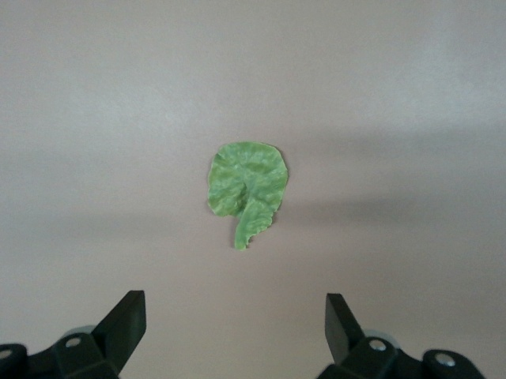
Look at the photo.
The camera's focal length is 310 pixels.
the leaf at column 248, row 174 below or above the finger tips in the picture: Above.
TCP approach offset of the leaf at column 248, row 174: 25 cm.
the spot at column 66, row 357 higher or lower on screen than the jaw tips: Lower.
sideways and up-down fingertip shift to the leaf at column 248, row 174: Right 0 cm, then up 7 cm.
